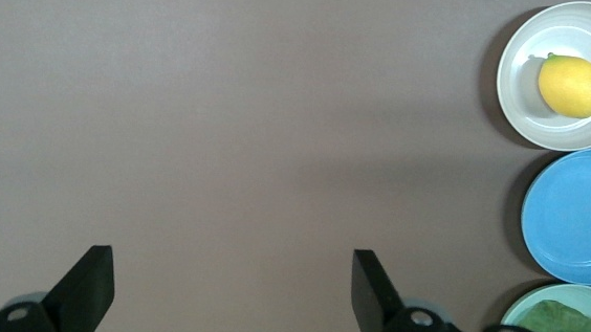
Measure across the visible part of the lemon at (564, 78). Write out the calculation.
Real size ≈ 7.6 cm
Endpoints: (564, 56), (564, 115)
Size in pixels = 115 − 56 = 59 px
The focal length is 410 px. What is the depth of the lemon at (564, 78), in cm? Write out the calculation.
Distance = focal length × real size / size in pixels = 410 × 7.6 / 59 = 52.8 cm
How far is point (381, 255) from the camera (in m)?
0.59
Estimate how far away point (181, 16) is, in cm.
56.2
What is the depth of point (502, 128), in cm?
57.0
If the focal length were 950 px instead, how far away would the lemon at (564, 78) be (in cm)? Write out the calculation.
Distance = focal length × real size / size in pixels = 950 × 7.6 / 59 = 122.4 cm
